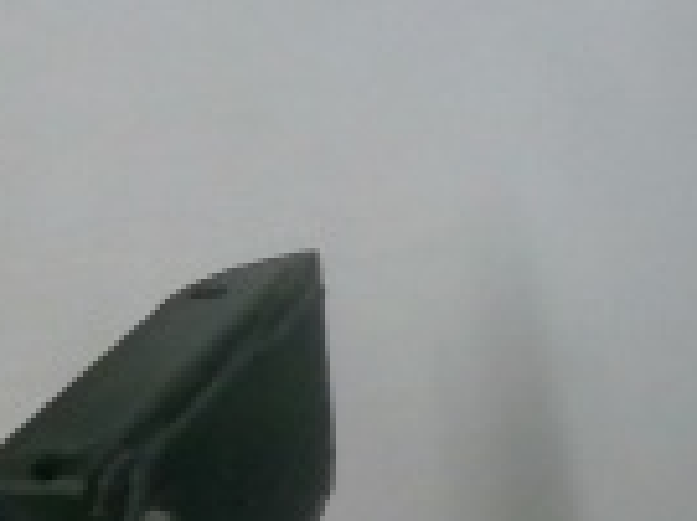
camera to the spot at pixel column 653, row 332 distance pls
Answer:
approximately 7.1 inches
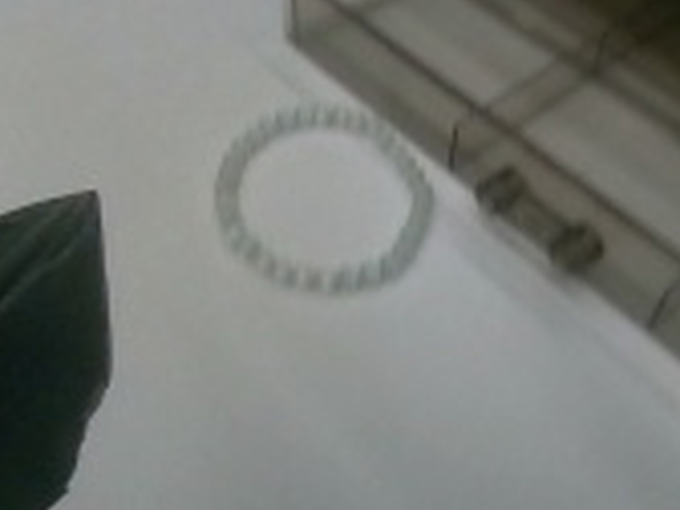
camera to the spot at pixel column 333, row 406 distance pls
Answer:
approximately 8.2 inches
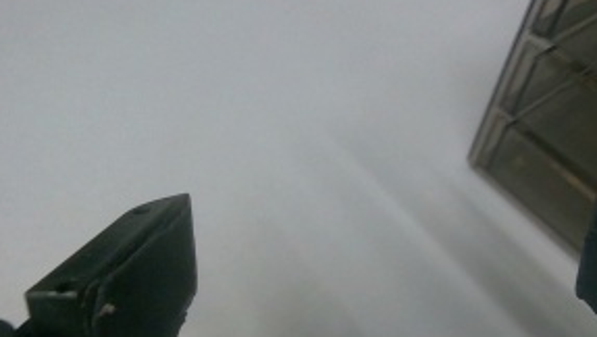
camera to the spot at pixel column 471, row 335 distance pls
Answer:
approximately 6.0 inches
